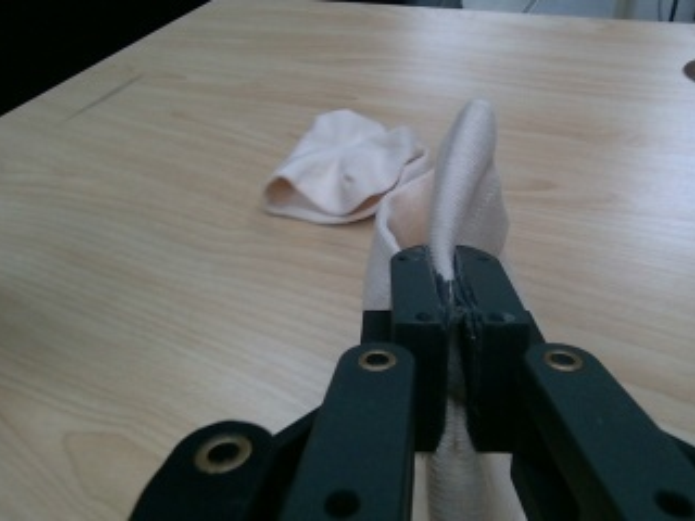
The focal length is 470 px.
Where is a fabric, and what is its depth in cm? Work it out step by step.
Pixel: (350, 159)
Edges: (282, 216), (389, 130)
Apparent span = sqrt((389 - 282)**2 + (216 - 130)**2) = 137 px
Physical span ~ 8.3 cm
Distance = focal length * physical span / apparent span = 470 * 8.3 / 137 = 28.5 cm
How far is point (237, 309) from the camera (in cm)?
23.3
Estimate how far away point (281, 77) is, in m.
0.406
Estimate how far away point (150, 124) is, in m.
0.373
